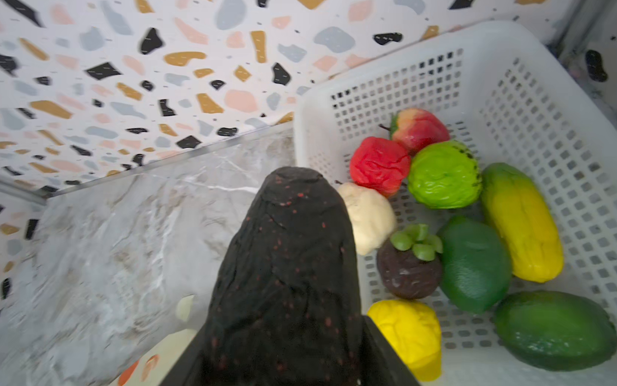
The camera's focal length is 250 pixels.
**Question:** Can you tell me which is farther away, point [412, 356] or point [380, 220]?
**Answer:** Point [380, 220]

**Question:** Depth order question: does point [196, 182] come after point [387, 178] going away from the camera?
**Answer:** Yes

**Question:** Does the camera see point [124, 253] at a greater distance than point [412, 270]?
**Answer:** Yes

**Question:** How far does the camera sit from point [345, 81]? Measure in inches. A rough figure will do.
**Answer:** ~13 in

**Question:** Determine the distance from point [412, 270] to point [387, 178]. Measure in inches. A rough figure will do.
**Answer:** ~4 in

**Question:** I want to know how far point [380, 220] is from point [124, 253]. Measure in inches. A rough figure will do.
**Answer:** ~19 in

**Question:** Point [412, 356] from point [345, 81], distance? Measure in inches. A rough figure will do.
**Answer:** ~11 in

